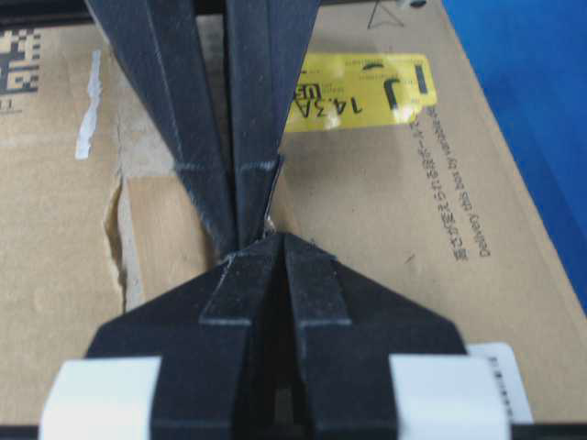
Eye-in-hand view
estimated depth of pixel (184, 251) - 158 millimetres
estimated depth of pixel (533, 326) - 153 millimetres
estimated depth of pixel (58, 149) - 189 millimetres
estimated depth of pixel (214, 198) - 132 millimetres
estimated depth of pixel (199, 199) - 132 millimetres
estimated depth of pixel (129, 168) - 178 millimetres
